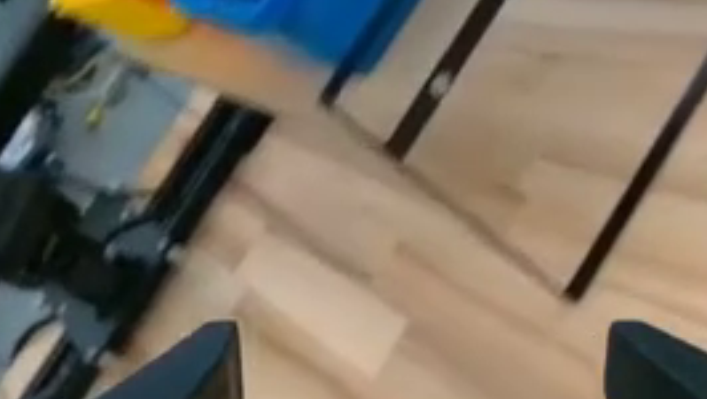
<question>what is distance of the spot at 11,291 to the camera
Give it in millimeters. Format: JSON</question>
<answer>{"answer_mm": 1007}</answer>
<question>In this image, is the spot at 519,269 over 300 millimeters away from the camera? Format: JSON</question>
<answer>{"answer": true}</answer>
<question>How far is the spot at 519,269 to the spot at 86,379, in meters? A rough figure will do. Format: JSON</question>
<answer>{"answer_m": 0.44}</answer>
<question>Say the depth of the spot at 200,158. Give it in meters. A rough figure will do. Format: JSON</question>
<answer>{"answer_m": 0.80}</answer>
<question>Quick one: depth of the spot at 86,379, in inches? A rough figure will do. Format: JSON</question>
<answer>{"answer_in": 29}</answer>
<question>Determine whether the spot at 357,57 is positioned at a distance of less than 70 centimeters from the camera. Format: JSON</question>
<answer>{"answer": true}</answer>
